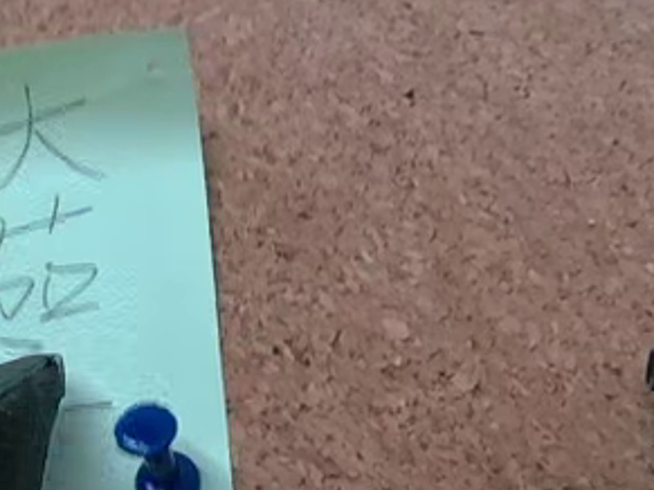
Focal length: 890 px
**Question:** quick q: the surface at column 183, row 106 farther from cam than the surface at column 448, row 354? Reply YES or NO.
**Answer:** YES

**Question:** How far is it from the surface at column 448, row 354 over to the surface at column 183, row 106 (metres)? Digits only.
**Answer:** 0.056

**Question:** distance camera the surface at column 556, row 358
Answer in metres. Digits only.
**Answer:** 0.113

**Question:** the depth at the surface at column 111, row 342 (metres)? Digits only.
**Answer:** 0.110

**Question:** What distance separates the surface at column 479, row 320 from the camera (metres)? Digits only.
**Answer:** 0.116

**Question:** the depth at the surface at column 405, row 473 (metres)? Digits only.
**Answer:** 0.102

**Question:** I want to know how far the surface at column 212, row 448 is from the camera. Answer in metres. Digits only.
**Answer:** 0.102

